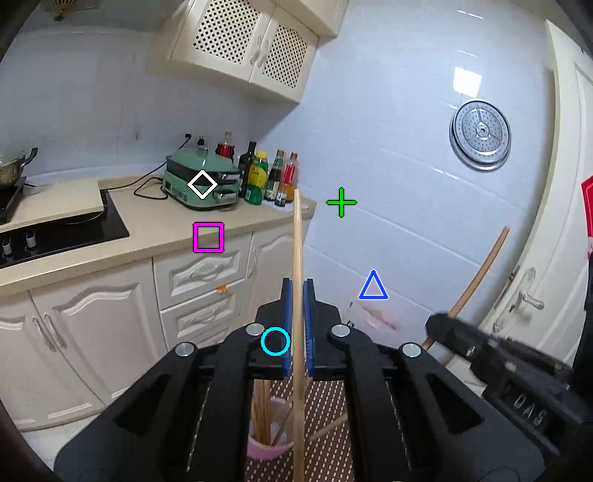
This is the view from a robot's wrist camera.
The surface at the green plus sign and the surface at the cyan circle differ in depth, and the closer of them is the surface at the cyan circle.
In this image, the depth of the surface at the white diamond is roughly 740 mm.
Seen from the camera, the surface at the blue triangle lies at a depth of 1015 mm.
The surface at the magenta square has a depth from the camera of 661 mm.
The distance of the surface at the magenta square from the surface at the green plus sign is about 630 mm.
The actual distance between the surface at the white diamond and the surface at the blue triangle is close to 841 mm.
